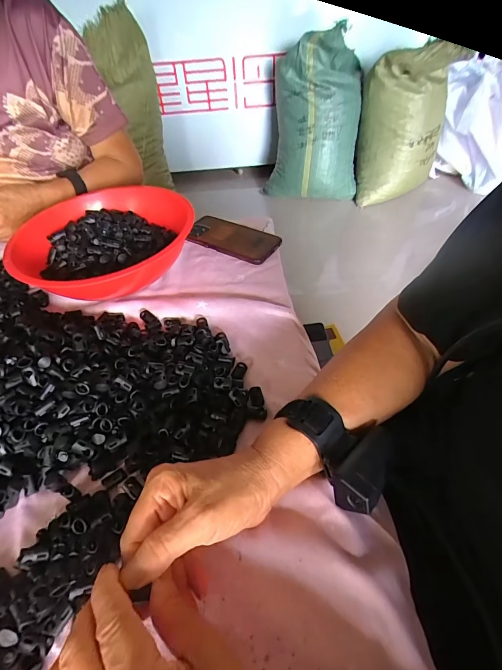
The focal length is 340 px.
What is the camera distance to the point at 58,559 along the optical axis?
0.262 metres

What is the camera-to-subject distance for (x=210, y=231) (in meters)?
0.581

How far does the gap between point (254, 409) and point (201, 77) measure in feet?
6.148

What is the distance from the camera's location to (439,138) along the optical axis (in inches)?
58.26

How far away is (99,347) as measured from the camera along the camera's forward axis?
385mm

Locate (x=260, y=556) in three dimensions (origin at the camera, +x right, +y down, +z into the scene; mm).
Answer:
(7, 170, 265)

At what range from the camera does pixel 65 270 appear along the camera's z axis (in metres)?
0.467

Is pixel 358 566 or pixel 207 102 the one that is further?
pixel 207 102

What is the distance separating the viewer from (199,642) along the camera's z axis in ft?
0.624

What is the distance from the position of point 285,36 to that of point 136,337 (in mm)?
1798

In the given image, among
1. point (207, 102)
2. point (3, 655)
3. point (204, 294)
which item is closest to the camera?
point (3, 655)

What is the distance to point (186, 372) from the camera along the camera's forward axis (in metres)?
0.360

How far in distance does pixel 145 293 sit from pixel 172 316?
0.222ft

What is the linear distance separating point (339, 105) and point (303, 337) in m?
1.459

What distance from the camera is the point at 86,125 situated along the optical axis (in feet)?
2.072

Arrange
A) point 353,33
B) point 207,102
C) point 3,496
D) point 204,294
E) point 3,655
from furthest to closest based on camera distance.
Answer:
point 207,102 > point 353,33 > point 204,294 > point 3,496 > point 3,655

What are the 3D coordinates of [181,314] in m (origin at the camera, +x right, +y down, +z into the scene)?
(-0.091, -0.027, 0.449)

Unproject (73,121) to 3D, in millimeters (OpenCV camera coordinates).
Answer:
(-324, -389, 629)

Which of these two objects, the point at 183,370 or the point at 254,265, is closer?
the point at 183,370

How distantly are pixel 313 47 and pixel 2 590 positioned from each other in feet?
5.714

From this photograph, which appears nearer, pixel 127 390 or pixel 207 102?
pixel 127 390

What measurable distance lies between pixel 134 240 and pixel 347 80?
5.022ft

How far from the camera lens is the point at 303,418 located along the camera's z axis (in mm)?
280
